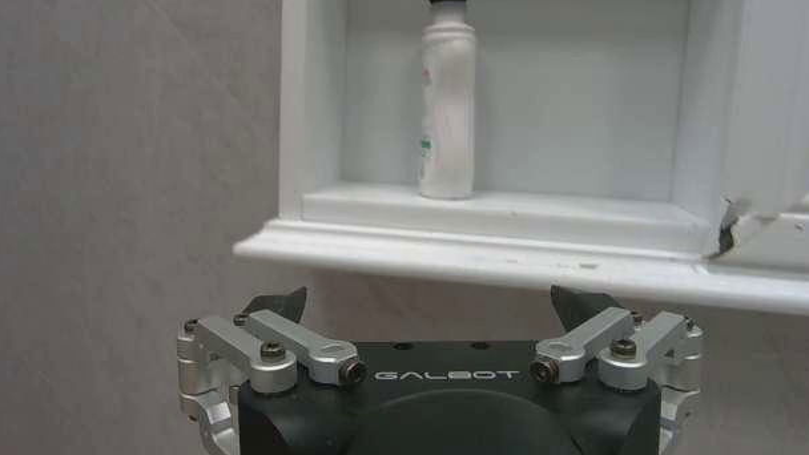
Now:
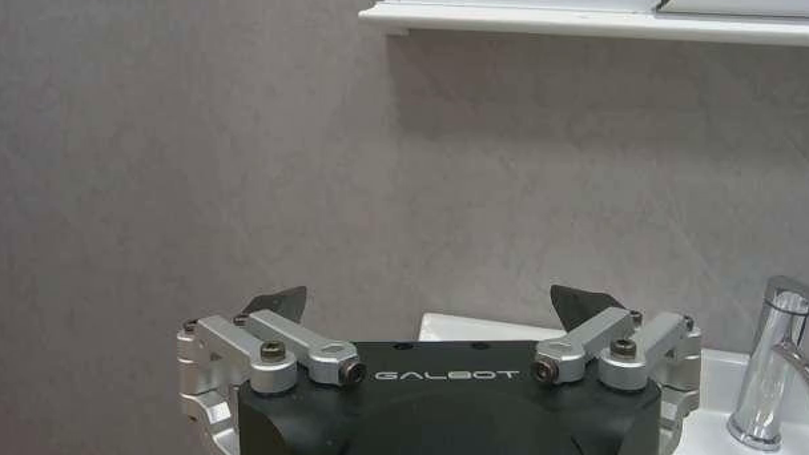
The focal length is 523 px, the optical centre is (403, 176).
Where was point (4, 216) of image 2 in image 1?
out of view
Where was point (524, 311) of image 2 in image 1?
out of view
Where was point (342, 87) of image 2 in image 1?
[251, 289]
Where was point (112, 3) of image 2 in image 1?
out of view
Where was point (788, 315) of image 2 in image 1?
out of view
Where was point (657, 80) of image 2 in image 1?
[702, 305]
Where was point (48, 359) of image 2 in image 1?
out of view
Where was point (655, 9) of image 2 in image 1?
[708, 259]
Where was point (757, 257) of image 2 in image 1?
out of view
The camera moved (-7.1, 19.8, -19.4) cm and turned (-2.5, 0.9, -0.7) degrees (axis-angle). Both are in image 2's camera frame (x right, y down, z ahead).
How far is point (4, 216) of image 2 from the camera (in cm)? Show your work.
In image 1: out of view, so can't triangulate
Depth: about 79.3 cm
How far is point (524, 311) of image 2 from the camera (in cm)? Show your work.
In image 1: out of view, so can't triangulate
Depth: about 68.0 cm
